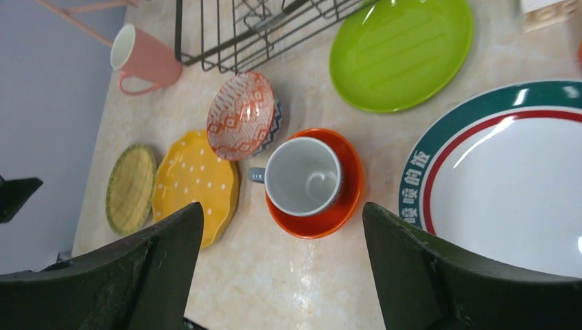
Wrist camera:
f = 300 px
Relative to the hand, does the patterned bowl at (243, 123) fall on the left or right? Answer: left
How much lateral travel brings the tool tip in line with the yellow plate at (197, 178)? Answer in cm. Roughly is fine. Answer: 15 left
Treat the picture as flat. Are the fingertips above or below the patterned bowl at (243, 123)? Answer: below
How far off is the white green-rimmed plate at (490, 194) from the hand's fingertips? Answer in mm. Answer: 202
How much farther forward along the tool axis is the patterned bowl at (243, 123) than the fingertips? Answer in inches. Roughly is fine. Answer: 10
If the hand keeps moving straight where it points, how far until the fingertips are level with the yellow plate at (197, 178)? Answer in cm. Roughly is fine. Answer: 21
